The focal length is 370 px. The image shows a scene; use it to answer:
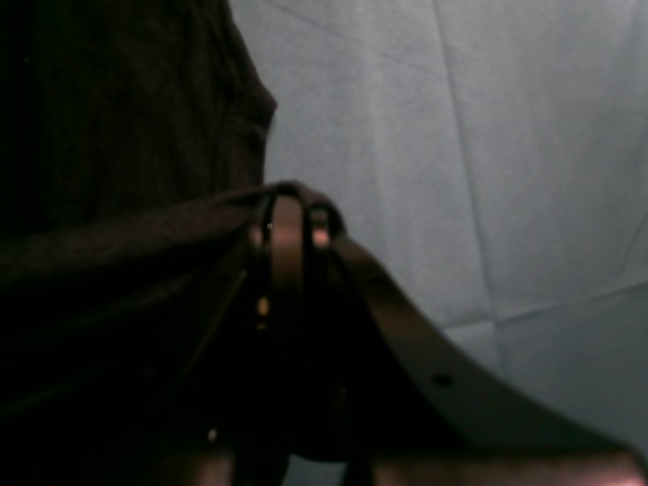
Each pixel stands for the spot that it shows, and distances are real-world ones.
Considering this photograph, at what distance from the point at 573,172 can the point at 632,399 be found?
156 mm

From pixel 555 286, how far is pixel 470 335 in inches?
2.91

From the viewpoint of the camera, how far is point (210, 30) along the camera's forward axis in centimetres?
18.5

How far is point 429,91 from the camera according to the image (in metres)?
0.23

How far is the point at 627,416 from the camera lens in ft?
0.83

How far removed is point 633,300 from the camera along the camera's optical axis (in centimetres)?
27.0

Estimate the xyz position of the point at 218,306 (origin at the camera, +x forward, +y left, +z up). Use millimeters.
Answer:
(75, 22, -13)

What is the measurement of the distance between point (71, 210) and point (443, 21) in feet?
0.80

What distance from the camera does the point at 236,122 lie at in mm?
182

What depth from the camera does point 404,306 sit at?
76mm

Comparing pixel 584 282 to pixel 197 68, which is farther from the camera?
pixel 584 282

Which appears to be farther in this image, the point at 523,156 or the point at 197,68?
the point at 523,156

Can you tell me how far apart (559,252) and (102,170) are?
269mm

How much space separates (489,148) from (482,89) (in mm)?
40

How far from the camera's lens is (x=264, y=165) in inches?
7.30

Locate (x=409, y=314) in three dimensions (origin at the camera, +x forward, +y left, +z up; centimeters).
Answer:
(7.4, -1.6, -1.4)

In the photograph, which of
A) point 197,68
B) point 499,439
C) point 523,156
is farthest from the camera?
point 523,156

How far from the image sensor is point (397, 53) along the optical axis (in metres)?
0.23

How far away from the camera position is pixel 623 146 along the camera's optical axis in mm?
289

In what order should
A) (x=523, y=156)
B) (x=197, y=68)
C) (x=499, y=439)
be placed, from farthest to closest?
(x=523, y=156) → (x=197, y=68) → (x=499, y=439)

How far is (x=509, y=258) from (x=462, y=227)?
38mm

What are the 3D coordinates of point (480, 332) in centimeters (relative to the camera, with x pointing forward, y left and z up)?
(21.9, -8.9, -5.1)
